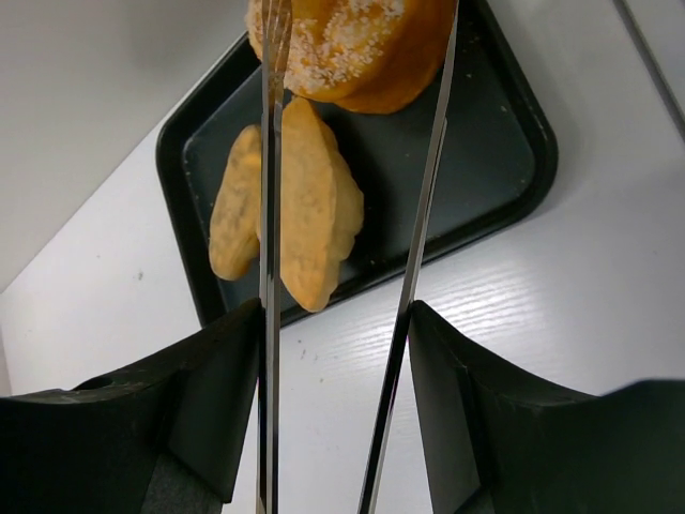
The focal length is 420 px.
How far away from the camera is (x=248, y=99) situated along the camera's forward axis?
1.279 feet

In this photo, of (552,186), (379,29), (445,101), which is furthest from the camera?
(445,101)

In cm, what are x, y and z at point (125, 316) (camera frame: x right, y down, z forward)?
(-29.6, 8.2, 54.5)

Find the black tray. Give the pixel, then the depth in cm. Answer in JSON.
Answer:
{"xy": [503, 161], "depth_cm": 25.9}

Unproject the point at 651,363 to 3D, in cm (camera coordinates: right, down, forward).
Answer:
(15.7, 5.8, 21.8)

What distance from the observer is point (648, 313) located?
219mm

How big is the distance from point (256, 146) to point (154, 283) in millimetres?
252

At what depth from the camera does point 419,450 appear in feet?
0.990

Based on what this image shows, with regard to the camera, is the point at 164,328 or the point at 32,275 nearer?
the point at 164,328

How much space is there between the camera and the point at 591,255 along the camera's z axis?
23.3cm

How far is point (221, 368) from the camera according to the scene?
0.330 feet

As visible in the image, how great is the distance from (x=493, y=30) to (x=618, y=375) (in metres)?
0.207

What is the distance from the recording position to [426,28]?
25.2cm

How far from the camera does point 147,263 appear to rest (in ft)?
1.666

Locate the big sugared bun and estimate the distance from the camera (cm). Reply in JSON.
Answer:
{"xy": [354, 43], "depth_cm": 22.6}

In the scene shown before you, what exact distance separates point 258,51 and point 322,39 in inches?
2.31

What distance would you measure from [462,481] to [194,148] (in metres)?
0.438

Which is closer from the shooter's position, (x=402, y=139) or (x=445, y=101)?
(x=445, y=101)

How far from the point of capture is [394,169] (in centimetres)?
30.4
